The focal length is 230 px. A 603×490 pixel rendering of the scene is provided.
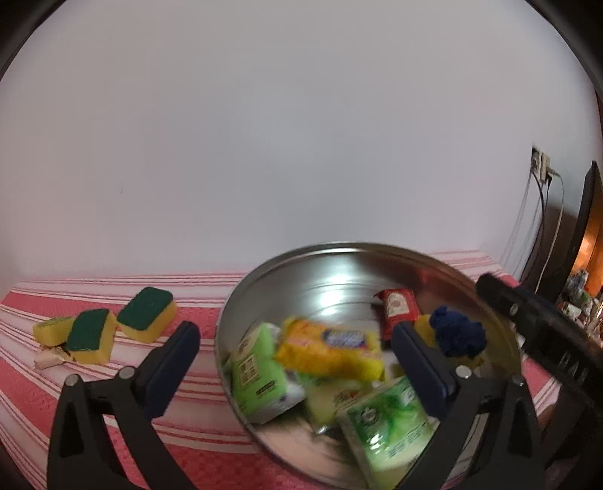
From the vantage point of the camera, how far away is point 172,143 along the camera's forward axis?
9.63 inches

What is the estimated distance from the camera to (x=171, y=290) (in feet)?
0.921

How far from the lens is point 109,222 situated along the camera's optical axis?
274mm

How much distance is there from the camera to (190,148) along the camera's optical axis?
254 millimetres

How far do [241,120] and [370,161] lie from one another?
0.184 metres

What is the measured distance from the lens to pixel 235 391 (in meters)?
0.135

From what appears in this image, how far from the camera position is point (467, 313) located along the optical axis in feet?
0.683

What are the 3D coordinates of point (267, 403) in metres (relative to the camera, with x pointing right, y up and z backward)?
(-0.018, -0.091, -0.121)

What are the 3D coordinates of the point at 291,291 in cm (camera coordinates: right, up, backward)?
(-0.4, -3.7, -24.2)

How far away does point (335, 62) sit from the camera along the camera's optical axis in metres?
0.222

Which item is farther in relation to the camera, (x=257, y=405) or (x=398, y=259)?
(x=398, y=259)

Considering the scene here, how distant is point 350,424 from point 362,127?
1.066 feet

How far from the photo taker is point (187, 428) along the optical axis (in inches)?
5.02

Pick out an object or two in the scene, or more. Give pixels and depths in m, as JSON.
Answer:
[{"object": "green packet", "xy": [256, 377], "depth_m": 0.134}, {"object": "white wall", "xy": [264, 132], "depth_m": 0.261}, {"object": "steel bowl", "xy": [302, 264], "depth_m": 0.252}, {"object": "red-and-white striped cloth", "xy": [196, 392], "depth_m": 0.159}, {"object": "red sachet", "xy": [398, 311], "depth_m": 0.221}, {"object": "yellow packet", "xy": [332, 349], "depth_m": 0.136}]

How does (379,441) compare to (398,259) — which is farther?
(398,259)

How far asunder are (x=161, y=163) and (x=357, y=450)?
35.5cm

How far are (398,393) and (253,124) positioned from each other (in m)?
0.306

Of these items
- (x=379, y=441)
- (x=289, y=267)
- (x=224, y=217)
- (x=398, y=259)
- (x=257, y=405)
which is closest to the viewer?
(x=379, y=441)
